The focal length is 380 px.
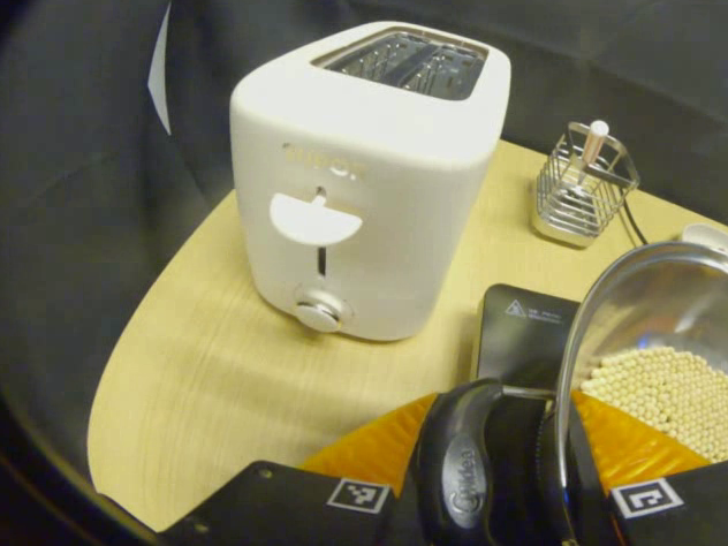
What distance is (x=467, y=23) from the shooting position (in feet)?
1.198

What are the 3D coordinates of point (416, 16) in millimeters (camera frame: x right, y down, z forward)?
(34, -381, 380)

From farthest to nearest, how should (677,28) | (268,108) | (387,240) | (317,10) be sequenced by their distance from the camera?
(317,10), (677,28), (387,240), (268,108)

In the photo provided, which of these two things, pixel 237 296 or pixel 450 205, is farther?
pixel 237 296

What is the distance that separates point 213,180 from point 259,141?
0.618 meters

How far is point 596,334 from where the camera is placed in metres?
0.178

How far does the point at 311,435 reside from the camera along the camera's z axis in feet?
0.690

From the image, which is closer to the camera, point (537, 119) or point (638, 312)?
point (638, 312)

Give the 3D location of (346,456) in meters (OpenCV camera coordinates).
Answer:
(-0.012, 0.065, 0.105)

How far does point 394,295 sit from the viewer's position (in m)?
0.213

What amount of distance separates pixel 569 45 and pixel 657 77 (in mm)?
142

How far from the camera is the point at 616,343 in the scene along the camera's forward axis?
187 mm

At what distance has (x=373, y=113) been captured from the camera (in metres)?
0.139

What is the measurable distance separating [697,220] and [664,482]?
616 millimetres

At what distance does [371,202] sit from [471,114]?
2.51 inches

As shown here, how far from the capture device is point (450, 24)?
14.71 inches

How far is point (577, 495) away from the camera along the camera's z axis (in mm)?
71

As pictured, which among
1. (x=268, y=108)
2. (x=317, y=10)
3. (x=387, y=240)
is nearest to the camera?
(x=268, y=108)

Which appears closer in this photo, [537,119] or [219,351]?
[219,351]

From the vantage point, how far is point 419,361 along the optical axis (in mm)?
252

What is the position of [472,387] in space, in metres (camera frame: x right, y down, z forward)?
(0.037, 0.049, 0.127)

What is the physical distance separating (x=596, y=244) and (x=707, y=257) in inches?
7.64

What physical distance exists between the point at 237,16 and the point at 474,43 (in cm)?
42.7
